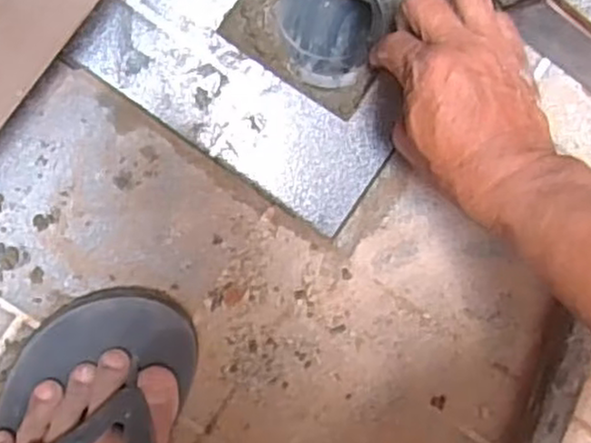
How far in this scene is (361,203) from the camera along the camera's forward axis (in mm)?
517

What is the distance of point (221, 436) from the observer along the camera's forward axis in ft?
1.689

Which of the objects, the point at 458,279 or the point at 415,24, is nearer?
the point at 415,24

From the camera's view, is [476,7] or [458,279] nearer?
[476,7]

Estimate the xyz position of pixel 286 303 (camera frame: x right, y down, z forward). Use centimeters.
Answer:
(-0.7, 5.6, 51.2)

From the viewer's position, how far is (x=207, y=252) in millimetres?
498

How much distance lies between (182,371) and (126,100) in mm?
185

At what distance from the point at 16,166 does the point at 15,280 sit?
7.5 cm

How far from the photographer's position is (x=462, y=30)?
0.430 m

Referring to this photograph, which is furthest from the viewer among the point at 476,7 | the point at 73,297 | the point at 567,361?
the point at 567,361

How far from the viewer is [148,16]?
471 millimetres

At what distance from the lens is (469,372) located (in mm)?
544

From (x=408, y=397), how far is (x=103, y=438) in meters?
0.214

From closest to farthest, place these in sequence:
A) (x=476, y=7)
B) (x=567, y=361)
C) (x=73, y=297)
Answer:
(x=476, y=7) → (x=73, y=297) → (x=567, y=361)

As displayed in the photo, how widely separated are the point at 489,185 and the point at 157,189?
0.214 m

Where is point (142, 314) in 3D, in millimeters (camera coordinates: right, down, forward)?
(-101, 60, 476)

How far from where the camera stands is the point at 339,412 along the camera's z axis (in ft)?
1.735

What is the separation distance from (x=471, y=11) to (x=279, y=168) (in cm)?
16.2

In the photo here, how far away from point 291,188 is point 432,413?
191mm

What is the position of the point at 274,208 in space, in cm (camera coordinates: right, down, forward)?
(-1.5, -1.0, 50.5)

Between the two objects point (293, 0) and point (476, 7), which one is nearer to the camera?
point (476, 7)

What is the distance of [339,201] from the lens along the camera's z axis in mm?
513

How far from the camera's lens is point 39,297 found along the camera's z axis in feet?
1.572
